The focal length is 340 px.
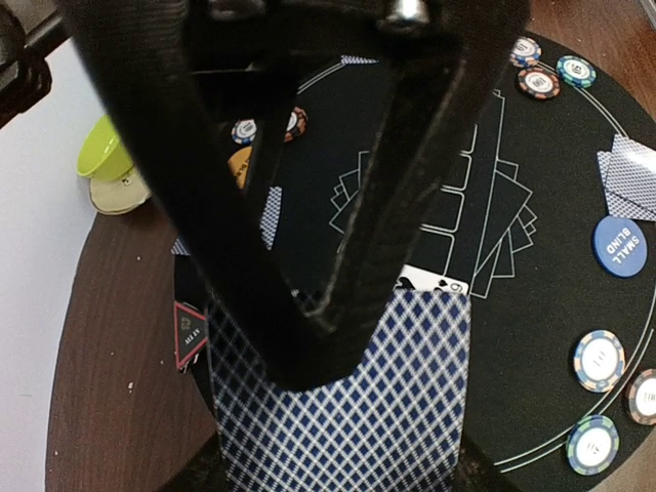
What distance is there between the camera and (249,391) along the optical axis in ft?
0.231

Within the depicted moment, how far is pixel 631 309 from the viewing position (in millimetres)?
183

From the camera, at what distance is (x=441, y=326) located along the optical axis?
7.2cm

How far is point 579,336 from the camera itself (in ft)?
0.631

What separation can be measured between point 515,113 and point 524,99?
0.79 inches

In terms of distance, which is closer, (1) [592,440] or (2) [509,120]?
(1) [592,440]

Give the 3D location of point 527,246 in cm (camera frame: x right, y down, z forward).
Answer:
(13.7, -0.7, 22.3)

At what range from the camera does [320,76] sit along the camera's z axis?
33.6cm

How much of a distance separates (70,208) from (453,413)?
497mm

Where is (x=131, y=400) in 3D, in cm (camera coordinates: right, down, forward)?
(-21.0, 14.7, 28.9)

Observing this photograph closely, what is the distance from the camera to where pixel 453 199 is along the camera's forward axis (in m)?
0.251

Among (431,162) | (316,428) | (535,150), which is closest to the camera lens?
(431,162)

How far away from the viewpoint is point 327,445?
7.1cm

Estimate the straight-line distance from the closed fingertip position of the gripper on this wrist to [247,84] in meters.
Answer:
0.128

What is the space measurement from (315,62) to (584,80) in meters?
0.290

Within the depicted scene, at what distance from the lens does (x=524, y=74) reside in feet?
0.845

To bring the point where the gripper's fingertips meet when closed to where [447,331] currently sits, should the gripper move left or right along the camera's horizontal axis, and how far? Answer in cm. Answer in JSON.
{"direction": "right", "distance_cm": 2.3}

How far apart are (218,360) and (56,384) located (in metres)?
0.466

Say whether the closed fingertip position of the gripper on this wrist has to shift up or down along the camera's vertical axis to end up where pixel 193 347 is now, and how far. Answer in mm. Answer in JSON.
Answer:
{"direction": "down", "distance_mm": 25}

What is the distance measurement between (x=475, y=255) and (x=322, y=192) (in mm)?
135

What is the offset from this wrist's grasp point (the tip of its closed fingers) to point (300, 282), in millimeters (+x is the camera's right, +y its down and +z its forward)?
(-30, -32, 175)

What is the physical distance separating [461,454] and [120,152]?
42.6 cm

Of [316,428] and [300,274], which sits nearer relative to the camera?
[316,428]

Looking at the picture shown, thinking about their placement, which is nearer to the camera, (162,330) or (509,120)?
(509,120)

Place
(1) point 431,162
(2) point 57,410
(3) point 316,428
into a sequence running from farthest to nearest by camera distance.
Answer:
(2) point 57,410 > (3) point 316,428 > (1) point 431,162

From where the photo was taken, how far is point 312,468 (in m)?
0.071

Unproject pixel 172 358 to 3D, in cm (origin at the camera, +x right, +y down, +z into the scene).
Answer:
(-15.4, 9.5, 28.8)
